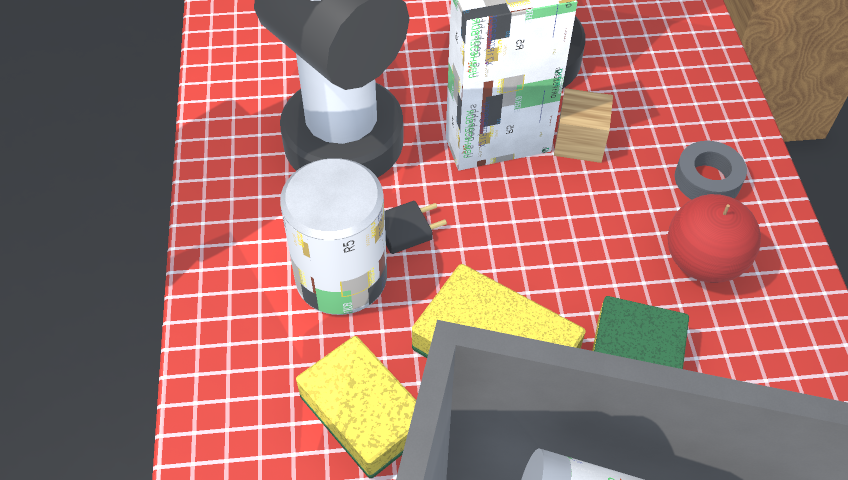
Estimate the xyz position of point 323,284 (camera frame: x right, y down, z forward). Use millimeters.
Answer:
(-75, 33, 703)

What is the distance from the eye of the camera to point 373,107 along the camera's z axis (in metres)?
0.793

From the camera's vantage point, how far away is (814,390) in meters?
0.706

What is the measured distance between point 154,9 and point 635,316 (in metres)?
1.581

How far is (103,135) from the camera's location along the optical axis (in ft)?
5.879

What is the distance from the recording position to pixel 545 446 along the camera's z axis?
1.803ft

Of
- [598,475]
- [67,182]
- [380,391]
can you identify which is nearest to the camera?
[598,475]

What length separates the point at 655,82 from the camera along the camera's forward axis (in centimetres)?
89.2

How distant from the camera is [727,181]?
798 millimetres

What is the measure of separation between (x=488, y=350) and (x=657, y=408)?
9.3cm

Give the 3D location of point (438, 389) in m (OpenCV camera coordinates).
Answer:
(0.007, 0.074, 0.462)

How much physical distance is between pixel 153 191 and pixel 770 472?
139.9 centimetres

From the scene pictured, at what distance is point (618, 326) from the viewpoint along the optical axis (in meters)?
0.704

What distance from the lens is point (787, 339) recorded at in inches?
28.80

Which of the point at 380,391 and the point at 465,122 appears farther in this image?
the point at 465,122

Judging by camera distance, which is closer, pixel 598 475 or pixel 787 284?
pixel 598 475

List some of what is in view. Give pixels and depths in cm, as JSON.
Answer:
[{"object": "box", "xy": [505, 77], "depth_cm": 74.7}, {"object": "cube", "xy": [583, 125], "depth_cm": 80.3}]

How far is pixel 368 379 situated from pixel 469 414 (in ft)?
0.496
